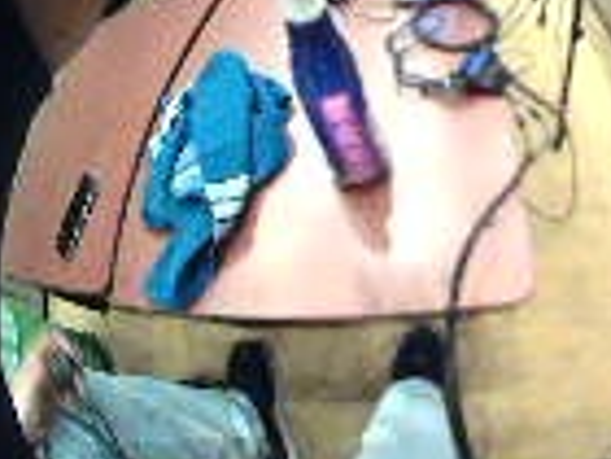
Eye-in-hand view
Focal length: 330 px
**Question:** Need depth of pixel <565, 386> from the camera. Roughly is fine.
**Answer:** 63 centimetres

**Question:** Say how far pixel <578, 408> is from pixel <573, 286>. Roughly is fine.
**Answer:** 34 centimetres

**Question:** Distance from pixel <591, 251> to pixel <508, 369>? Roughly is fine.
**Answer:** 37 centimetres

